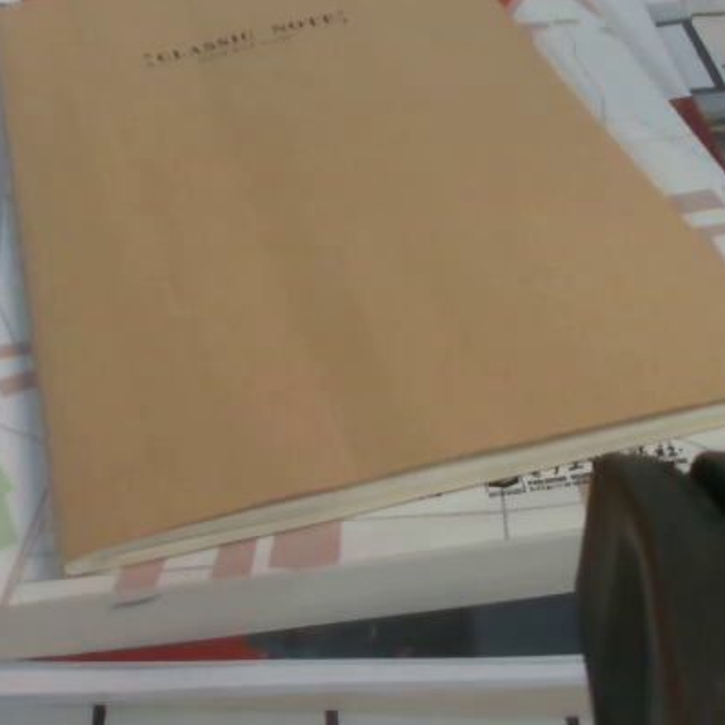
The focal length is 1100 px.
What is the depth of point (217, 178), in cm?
30.1
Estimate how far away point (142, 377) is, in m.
0.25
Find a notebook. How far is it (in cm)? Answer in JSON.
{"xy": [306, 317], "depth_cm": 25.7}
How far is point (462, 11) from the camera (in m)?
0.35
